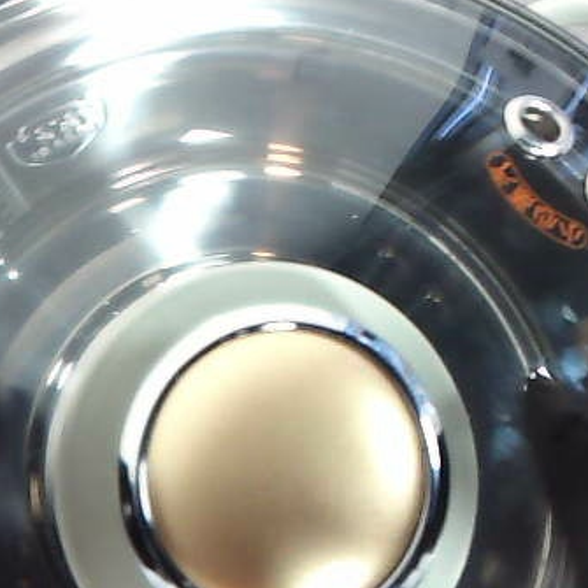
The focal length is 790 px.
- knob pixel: (283, 476)
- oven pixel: can't see any oven
